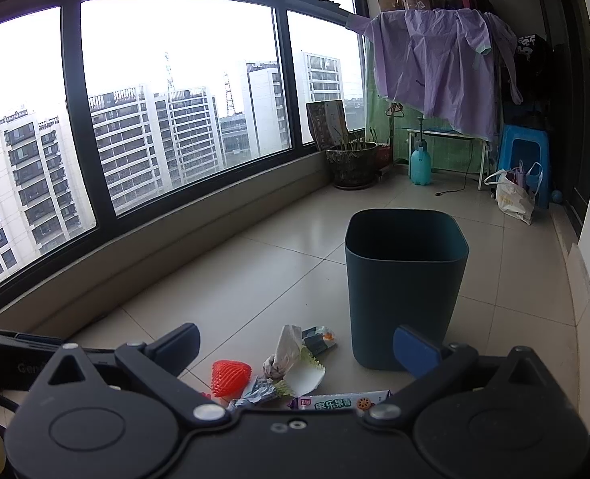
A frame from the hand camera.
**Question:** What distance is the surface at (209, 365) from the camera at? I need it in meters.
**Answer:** 0.626

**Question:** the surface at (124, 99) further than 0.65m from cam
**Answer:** Yes

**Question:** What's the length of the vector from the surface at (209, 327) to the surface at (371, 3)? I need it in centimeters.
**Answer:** 235.0

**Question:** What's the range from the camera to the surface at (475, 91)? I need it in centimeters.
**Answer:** 115.0

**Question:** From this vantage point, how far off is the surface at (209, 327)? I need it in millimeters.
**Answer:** 748

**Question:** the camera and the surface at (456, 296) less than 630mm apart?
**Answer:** Yes

